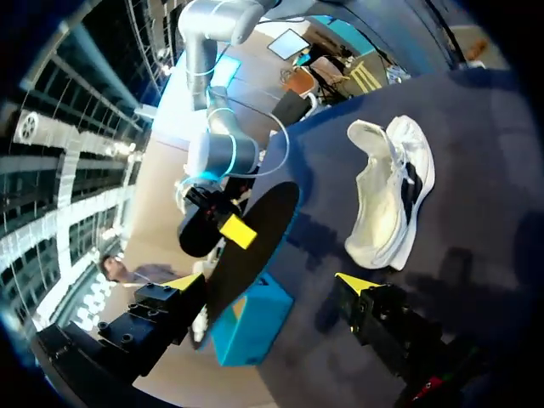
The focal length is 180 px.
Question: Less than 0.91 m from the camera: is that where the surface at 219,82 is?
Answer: No.

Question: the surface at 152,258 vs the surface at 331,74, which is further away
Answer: The surface at 152,258.

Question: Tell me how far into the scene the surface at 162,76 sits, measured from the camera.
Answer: 3.89 m.

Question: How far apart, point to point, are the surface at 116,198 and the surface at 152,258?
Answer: 4.56 m.

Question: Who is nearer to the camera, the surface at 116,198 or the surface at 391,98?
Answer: The surface at 391,98.

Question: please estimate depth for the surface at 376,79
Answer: 1.27 m.

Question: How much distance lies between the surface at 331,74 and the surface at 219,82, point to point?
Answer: 1.41 m.

